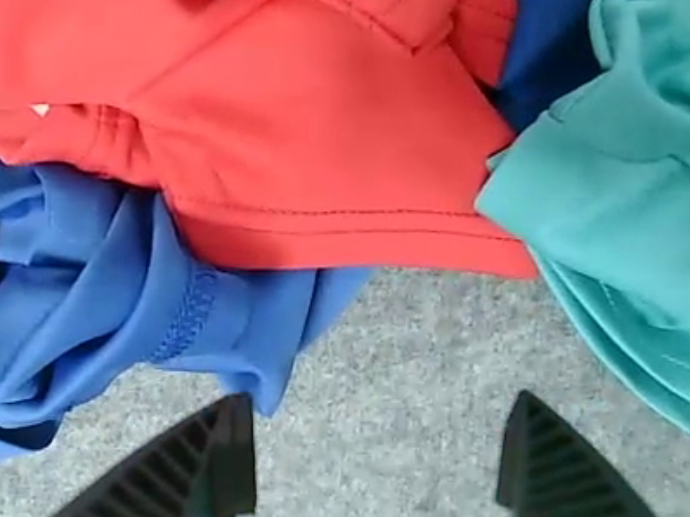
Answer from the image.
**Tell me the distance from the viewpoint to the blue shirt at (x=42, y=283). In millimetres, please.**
177 mm

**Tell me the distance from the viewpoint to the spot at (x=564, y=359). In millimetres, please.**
240 mm

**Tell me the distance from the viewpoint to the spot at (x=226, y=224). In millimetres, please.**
192 mm

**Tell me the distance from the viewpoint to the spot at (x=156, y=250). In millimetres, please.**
177 mm

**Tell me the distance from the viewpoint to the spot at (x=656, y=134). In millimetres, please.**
190 mm

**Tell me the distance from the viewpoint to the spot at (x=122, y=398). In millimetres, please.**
253 mm

